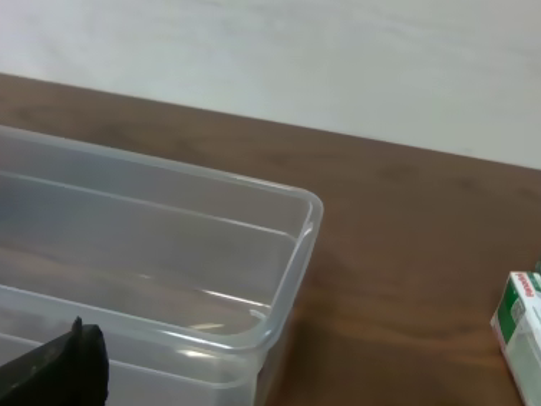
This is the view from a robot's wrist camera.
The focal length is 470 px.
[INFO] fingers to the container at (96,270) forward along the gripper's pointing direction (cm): 21.3
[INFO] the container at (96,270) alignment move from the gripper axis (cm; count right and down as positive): [-17.6, 11.9]
